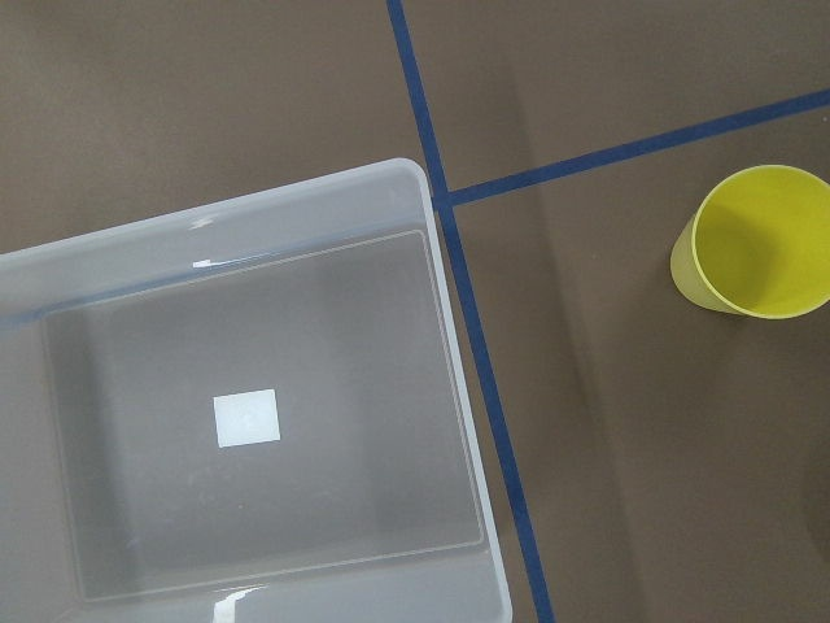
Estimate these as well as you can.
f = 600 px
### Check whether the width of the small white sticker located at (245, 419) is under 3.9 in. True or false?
true

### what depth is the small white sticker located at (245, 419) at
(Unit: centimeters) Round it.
The depth is 41 cm.

